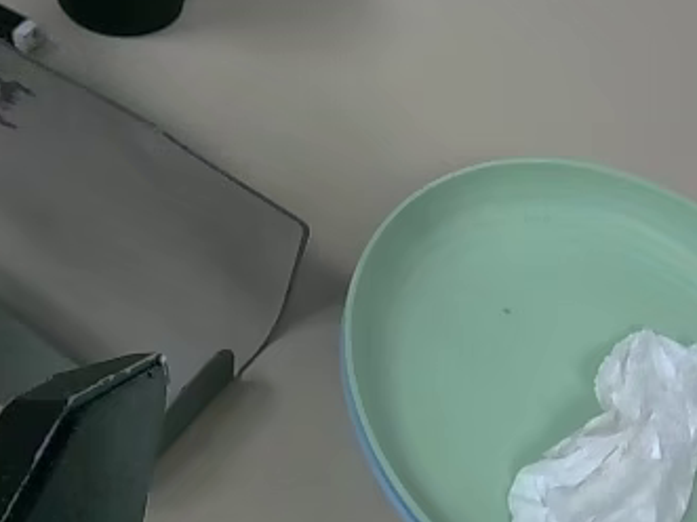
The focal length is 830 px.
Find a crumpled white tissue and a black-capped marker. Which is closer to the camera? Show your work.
Crumpled white tissue: pixel (618, 447), depth ≈ 28.5 cm
Black-capped marker: pixel (3, 22), depth ≈ 35.4 cm
Comparison: 28.5 < 35.4
Closer: crumpled white tissue
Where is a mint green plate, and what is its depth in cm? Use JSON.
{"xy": [523, 331], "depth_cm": 31.4}
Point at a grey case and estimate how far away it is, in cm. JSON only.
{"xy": [41, 257], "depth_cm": 29.8}
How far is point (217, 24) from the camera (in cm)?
39.3
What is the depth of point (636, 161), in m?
0.40
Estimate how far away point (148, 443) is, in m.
0.10
